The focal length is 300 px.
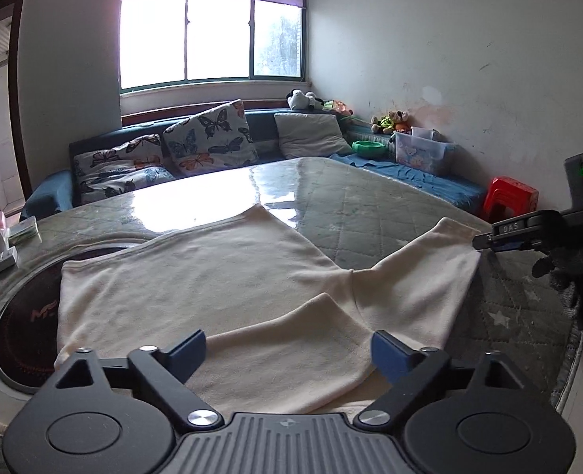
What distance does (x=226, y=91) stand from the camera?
2597 mm

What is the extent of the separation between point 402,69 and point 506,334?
249.1cm

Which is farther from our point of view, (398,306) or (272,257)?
(272,257)

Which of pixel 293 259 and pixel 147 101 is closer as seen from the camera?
pixel 293 259

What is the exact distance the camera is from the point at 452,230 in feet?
1.196

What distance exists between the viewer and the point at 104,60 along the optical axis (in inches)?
57.36

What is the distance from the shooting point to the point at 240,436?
5.1cm

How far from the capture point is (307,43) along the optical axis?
9.415 feet

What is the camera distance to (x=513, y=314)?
22.8cm

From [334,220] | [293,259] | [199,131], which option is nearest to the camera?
[293,259]

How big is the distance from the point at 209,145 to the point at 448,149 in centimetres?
165.5

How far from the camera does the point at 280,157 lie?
2188 mm

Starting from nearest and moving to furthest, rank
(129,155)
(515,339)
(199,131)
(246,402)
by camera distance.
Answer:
(246,402) → (515,339) → (129,155) → (199,131)

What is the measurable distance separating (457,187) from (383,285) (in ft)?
5.757

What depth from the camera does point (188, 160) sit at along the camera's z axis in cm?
183.6

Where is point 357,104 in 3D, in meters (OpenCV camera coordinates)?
(0.629, -1.292, 2.601)

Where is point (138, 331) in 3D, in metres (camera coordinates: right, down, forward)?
(-0.129, 0.077, 0.213)

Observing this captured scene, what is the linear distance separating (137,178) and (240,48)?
199.9cm

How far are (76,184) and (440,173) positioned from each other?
7.903 feet

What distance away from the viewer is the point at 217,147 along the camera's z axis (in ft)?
6.313

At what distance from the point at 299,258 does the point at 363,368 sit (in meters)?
0.152

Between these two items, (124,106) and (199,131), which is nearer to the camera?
(199,131)

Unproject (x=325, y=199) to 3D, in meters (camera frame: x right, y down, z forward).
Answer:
(0.056, -0.064, 0.489)
